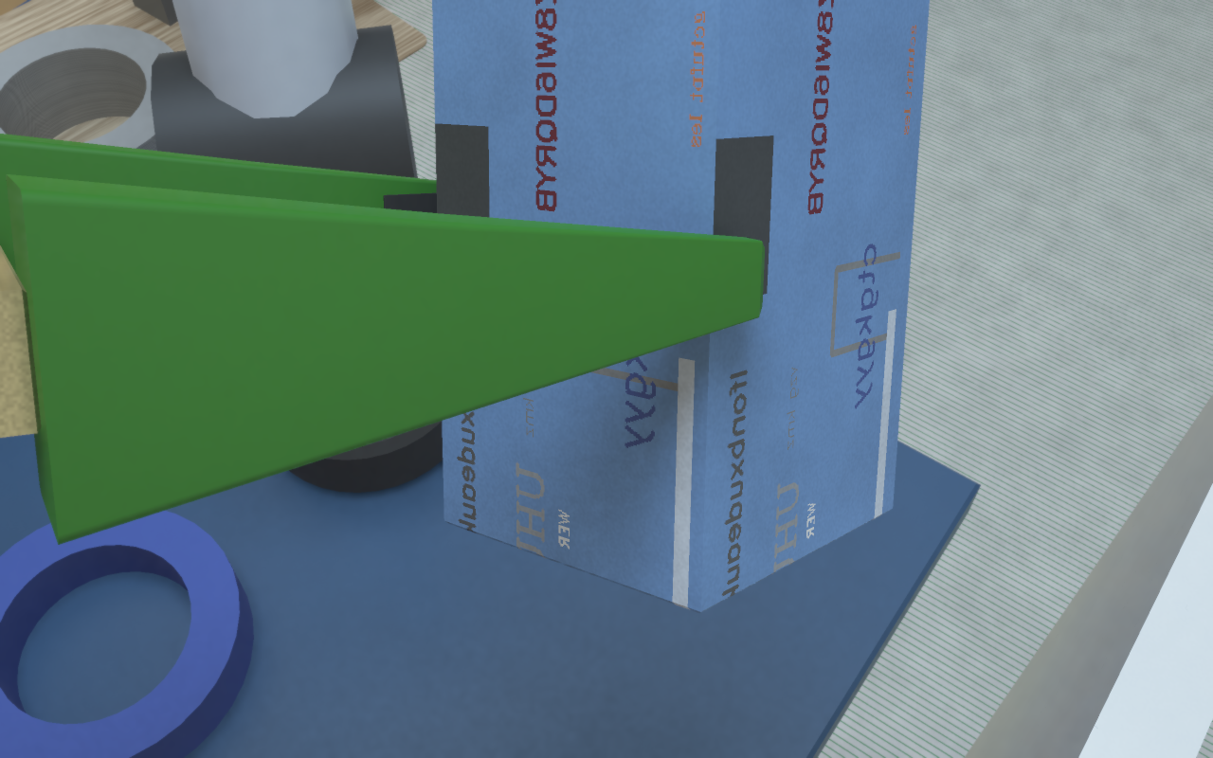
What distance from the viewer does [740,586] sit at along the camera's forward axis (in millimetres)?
223

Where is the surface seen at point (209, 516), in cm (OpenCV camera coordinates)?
(-17.5, 6.1, 54.0)

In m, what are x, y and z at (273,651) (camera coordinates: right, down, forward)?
(-0.137, 0.112, 0.503)

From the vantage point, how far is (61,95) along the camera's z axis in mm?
670

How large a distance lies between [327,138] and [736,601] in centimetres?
25.2

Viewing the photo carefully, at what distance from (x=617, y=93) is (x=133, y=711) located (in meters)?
0.360

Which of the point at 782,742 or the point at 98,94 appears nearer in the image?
the point at 782,742

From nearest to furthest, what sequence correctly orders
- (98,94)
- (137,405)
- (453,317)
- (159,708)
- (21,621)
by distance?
(137,405)
(453,317)
(159,708)
(21,621)
(98,94)

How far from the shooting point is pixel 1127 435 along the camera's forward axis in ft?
5.486

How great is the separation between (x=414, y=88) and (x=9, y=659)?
171.8 cm

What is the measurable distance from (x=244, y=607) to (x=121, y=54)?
326 mm

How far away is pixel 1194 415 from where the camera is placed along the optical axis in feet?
5.548

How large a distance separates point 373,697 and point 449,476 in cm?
26.9

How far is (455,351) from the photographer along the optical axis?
0.535 ft

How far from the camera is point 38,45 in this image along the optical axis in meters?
0.655

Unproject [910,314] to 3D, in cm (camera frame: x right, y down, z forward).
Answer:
(44.6, -9.5, 179.9)

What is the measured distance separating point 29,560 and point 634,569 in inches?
14.57

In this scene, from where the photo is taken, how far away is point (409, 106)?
206.9cm

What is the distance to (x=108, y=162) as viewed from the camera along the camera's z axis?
232 mm

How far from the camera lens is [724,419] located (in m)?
0.210

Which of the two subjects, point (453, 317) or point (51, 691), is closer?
point (453, 317)

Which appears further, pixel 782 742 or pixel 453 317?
pixel 782 742

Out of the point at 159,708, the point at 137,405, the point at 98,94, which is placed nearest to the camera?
the point at 137,405
